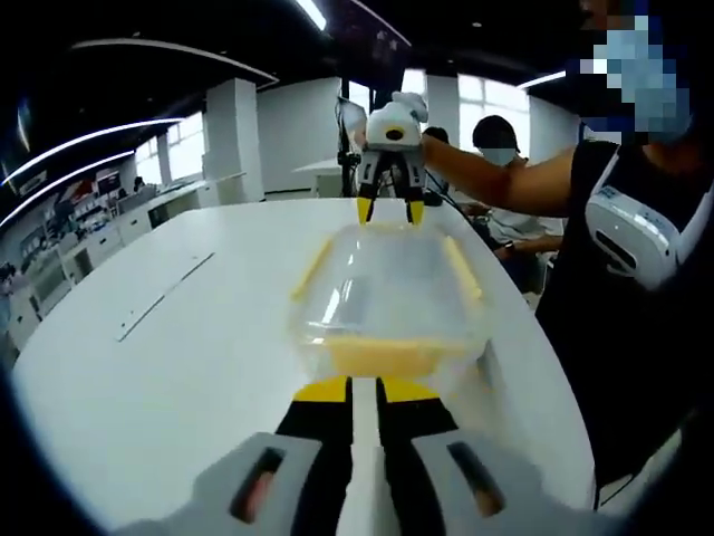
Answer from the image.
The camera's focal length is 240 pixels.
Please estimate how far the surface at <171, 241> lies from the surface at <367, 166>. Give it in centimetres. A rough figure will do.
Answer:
63 centimetres.
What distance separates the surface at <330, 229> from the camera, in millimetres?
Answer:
526 millimetres.
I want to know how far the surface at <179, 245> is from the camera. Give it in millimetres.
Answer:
504 millimetres.
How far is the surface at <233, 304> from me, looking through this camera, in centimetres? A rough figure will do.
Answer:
29 centimetres.
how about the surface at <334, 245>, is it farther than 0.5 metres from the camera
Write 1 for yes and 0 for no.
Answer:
0
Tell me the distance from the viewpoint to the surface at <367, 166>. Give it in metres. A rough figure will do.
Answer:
0.32 metres.
